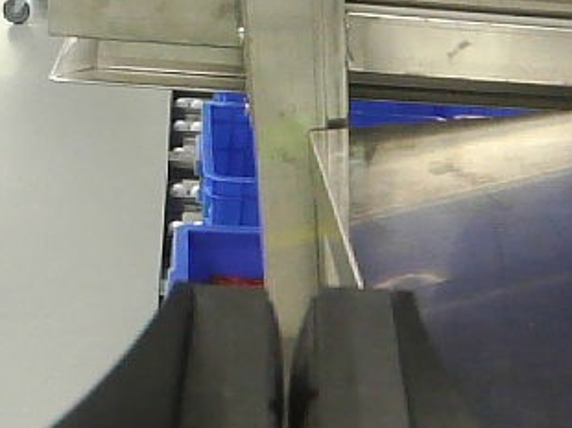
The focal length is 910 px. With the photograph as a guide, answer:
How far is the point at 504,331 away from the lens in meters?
0.36

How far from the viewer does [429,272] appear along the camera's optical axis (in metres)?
0.40

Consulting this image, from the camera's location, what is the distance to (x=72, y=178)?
7.556 ft

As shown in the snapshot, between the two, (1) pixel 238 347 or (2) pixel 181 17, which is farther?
(2) pixel 181 17

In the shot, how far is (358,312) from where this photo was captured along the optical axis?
0.348 ft

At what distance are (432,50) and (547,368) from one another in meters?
0.29

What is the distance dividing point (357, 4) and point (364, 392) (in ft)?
1.71

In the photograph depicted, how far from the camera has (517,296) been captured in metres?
0.38

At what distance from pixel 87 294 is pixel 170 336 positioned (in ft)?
5.65

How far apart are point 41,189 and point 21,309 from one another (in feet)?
1.89

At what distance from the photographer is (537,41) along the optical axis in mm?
591

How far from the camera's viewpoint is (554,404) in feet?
1.04

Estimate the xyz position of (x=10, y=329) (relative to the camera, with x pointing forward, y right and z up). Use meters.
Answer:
(1.673, -0.503, -0.210)

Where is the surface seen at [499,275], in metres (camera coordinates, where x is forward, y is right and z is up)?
(0.397, 0.092, -0.026)

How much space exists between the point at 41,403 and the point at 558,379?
4.182 ft

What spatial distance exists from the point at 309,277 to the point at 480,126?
15.5 cm

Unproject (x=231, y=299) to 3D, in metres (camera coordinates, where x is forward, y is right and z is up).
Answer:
(0.112, -0.007, -0.010)

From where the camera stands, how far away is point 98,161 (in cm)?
239.0

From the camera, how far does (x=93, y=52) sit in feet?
2.09
